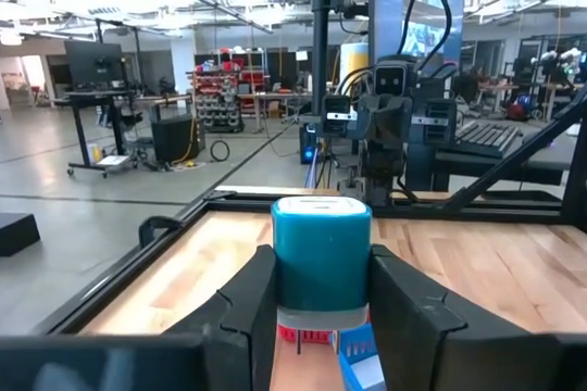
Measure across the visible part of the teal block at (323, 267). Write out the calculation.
Actual size ≈ 3.8 cm
Endpoints: (321, 197), (325, 329)
Size in pixels = sqrt((325 - 321)^2 + (329 - 197)^2) = 132 px
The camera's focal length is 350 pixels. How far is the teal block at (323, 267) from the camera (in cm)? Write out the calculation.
Distance from the camera = focal length * actual size / size in pixels = 350 * 3.8 / 132 = 10.1 cm
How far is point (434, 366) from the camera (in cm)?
6.3
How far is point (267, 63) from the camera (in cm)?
505.6
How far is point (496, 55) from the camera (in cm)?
456.9
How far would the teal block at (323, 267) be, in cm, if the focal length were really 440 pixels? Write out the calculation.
Distance from the camera = focal length * actual size / size in pixels = 440 * 3.8 / 132 = 12.7 cm
